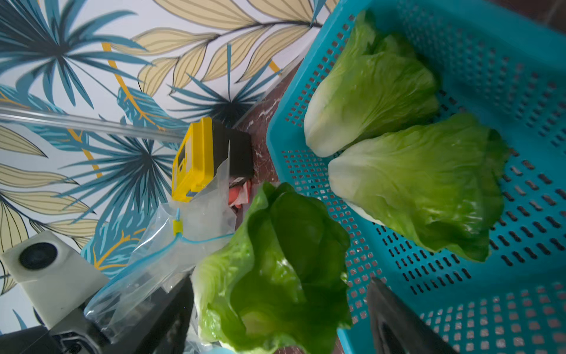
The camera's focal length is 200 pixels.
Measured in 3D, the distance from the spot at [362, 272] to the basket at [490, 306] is 118 mm.
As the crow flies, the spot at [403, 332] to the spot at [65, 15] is 640 mm.
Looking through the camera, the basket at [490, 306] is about 186 mm away.
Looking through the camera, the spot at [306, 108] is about 344 mm away.
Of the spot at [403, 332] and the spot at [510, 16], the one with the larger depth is the spot at [510, 16].
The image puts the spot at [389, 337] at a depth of 80 mm.
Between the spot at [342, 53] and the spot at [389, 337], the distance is 289 mm.
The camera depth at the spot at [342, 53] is 269 mm.
